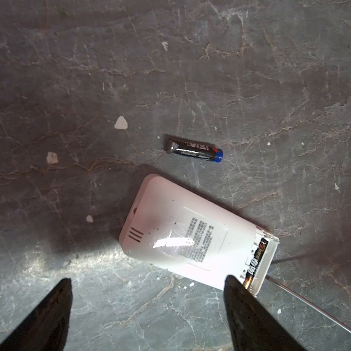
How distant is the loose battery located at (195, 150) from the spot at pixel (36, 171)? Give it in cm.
10.5cm.

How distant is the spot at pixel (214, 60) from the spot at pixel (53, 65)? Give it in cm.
11.3cm.

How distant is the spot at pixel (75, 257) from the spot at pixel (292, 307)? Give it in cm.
21.0cm.

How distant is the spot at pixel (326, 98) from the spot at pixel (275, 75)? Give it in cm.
6.2cm.

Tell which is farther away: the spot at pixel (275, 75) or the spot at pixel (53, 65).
The spot at pixel (275, 75).

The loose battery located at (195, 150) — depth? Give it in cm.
14.6cm.

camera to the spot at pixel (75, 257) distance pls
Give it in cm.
12.8cm.

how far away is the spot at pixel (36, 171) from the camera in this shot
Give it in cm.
11.4cm.

